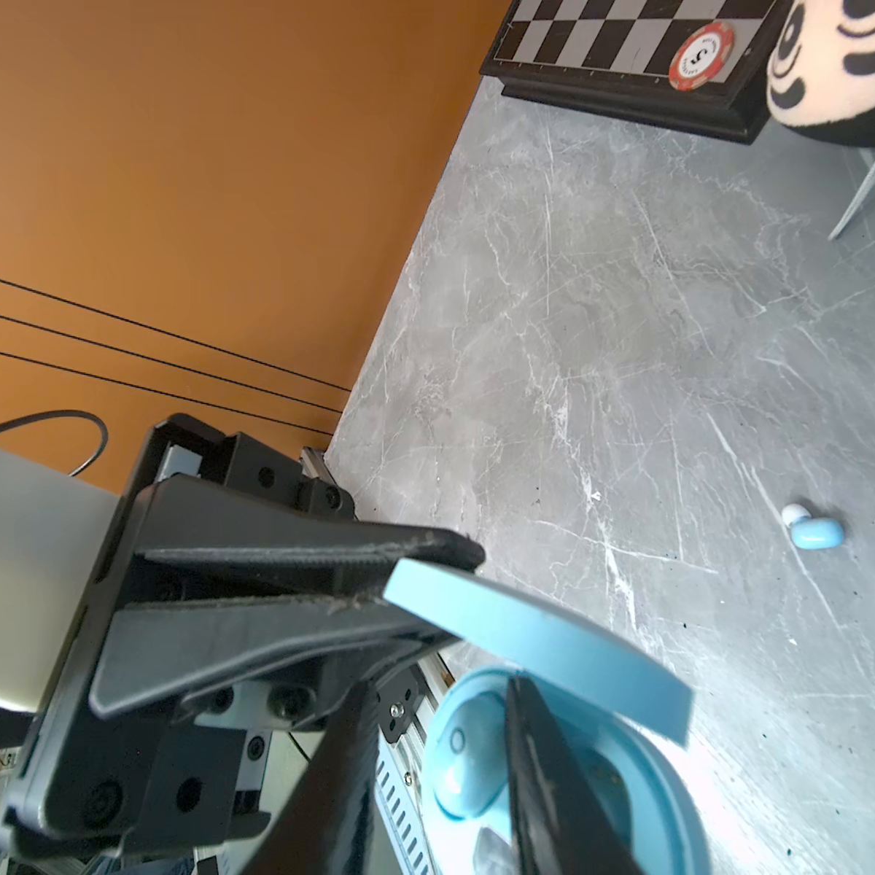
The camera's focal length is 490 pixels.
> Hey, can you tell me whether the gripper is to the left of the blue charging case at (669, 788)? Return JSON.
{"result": true}
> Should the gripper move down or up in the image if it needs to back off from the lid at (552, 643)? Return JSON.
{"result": "down"}
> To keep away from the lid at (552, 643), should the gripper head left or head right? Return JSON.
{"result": "left"}
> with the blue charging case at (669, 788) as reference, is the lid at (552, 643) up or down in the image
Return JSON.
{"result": "up"}
